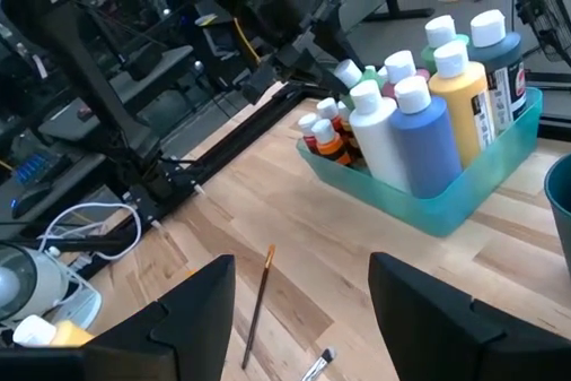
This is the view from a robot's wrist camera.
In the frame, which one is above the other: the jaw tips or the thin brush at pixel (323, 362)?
The jaw tips
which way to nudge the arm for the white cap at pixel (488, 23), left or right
Right
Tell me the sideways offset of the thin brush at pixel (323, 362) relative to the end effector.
3.6 cm right
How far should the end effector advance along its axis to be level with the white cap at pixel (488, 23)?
27.5 cm
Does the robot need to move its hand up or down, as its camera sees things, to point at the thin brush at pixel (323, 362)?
Down
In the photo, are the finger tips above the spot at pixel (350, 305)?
Yes
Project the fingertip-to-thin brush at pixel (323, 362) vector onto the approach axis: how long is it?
18.0 cm
